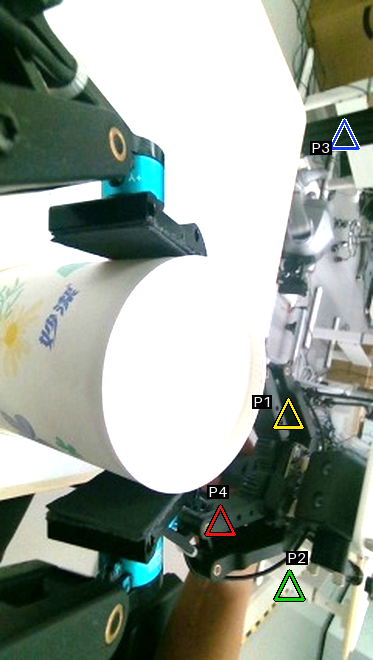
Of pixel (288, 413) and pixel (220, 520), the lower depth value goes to pixel (220, 520).
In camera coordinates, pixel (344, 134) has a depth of 1120 millimeters.
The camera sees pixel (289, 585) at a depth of 2246 millimeters.
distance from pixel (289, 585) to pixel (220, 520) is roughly 2715 millimeters
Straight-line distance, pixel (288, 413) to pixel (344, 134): 1230 millimeters.
